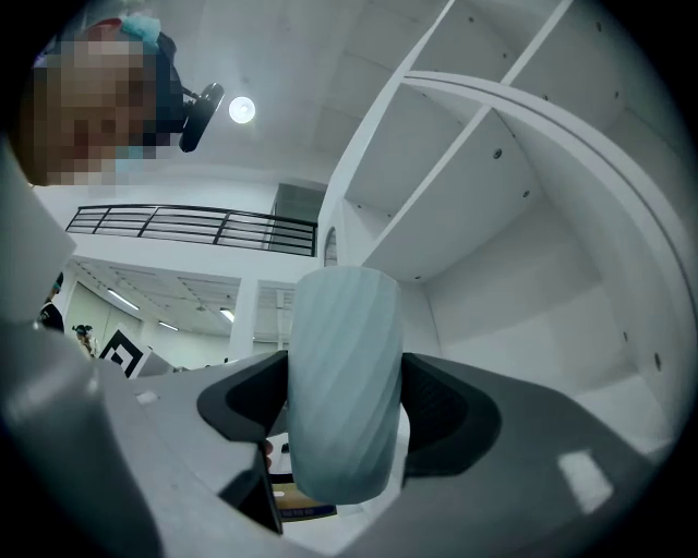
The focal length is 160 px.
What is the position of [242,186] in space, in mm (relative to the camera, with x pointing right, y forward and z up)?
(-2199, 2825, 1872)

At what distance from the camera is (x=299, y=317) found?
0.083 metres

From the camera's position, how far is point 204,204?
2.294 meters

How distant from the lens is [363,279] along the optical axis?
0.271ft

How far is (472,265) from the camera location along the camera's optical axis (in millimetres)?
329

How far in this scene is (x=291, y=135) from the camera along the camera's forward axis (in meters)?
2.814

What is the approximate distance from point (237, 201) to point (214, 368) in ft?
11.798

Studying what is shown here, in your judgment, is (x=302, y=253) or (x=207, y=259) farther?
(x=302, y=253)

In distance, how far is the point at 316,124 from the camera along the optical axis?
8.865 ft

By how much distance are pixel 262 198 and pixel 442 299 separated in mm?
3519

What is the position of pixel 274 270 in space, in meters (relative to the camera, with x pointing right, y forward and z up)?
(-0.992, 2.086, 0.083)

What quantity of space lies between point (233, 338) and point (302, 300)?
2038 mm

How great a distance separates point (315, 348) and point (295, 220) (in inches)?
121.11

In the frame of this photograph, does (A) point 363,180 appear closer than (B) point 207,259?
Yes

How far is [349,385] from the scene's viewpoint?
0.210ft

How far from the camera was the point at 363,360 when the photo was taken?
0.069 m

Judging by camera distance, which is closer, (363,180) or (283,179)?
(363,180)

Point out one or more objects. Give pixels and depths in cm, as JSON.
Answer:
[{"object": "cup", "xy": [341, 381], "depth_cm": 6.4}]
